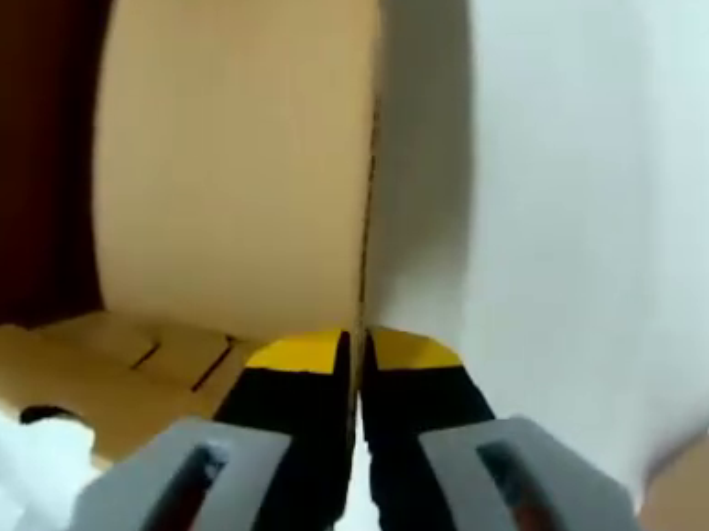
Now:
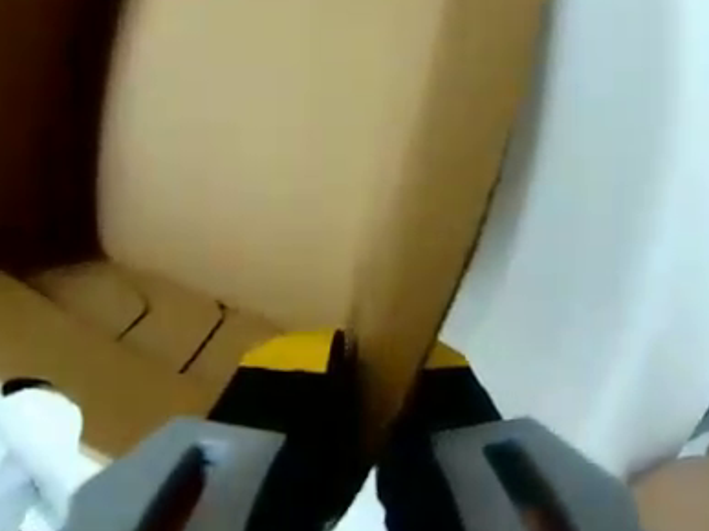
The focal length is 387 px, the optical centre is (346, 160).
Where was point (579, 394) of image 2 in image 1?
[594, 384]
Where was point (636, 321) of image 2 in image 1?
[638, 303]
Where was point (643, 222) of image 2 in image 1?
[627, 206]
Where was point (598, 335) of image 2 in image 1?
[601, 323]
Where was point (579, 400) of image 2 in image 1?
[595, 389]
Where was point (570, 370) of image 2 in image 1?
[580, 361]
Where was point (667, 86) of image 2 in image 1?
[630, 75]
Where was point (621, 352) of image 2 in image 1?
[629, 336]
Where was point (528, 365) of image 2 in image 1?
[537, 361]
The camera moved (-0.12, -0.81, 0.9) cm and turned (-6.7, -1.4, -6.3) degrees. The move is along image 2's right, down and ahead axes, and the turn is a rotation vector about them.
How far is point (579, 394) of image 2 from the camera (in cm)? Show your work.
Same point in image 1: (594, 384)
Lens distortion: too large to triangulate
Depth by eye ≈ 13.4 cm
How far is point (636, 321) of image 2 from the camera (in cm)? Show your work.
Same point in image 1: (638, 303)
Lens distortion: too large to triangulate
Depth by eye ≈ 12.8 cm
